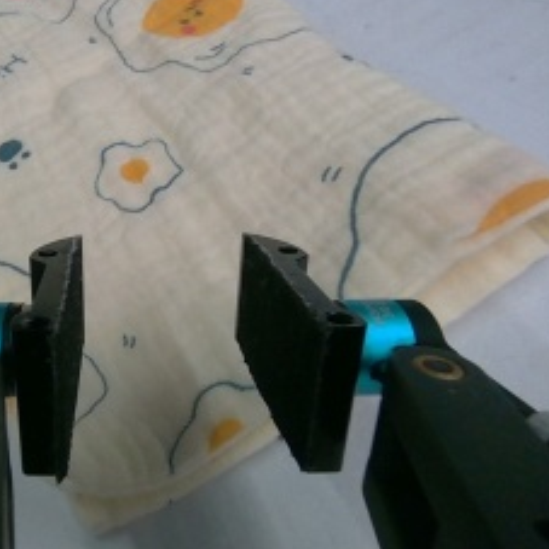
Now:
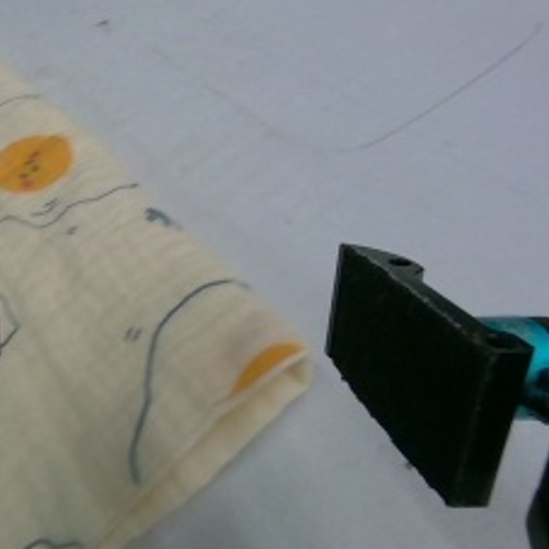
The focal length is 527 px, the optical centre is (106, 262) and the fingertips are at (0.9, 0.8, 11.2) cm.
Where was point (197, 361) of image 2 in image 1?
[423, 198]
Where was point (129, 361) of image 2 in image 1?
[327, 202]
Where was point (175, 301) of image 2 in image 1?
[388, 137]
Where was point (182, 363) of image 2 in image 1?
[403, 201]
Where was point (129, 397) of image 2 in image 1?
[329, 239]
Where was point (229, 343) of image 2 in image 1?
[468, 178]
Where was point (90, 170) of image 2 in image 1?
[267, 12]
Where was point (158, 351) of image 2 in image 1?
[366, 191]
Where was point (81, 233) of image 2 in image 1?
[258, 73]
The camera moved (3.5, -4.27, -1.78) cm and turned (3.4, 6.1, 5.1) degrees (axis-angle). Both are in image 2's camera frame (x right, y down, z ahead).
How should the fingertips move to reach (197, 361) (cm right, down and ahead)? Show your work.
In image 1: (423, 198)
Lens distortion: small
With the camera's turn undone = (423, 198) rotated by (-3.4, -6.1, -5.1) degrees = (344, 208)
Shift in y = 208 - 361 = -153 px
Pixels from centre = 208 - 262 = -54 px
Depth = (focal length * move down - pixels from centre * move ahead) / shift = (527 * (-4.27) - (-54) * (-1.78)) / (-153) = (-2250.29 - 96.12) / (-153) = -2346.41 / (-153) = 15.3 cm
Right of the camera = (x - centre x) * depth / focal length = (197 - 106) * 15.3 / 527 = 2.6 cm
Down from the camera = (y - centre y) * depth / focal length = (361 - 262) * 15.3 / 527 = 2.9 cm
Offset = (right, down, depth) - fingertips = (2.6, 2.9, 15.3) - (0.9, 0.8, 11.2) = (1.7, 2.1, 4.1) cm
If I closed now, would that point be between the fingertips? no
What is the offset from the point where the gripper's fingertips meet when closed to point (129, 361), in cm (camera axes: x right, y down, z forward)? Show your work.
In image 1: (327, 202)
Lens distortion: small
With the camera's turn undone = (327, 202) rotated by (-3.4, -6.1, -5.1) degrees = (258, 219)
Shift in y = 219 - 361 = -142 px
Pixels from centre = 219 - 262 = -43 px
Depth = (focal length * move down - pixels from centre * move ahead) / shift = (527 * (-4.27) - (-43) * (-1.78)) / (-142) = (-2250.29 - 76.54) / (-142) = -2326.83 / (-142) = 16.4 cm
Right of the camera = (x - centre x) * depth / focal length = (129 - 106) * 16.4 / 527 = 0.7 cm
Down from the camera = (y - centre y) * depth / focal length = (361 - 262) * 16.4 / 527 = 3.1 cm
Offset = (right, down, depth) - fingertips = (0.7, 3.1, 16.4) - (0.9, 0.8, 11.2) = (-0.2, 2.3, 5.2) cm
If I closed now, would that point be between the fingertips? no
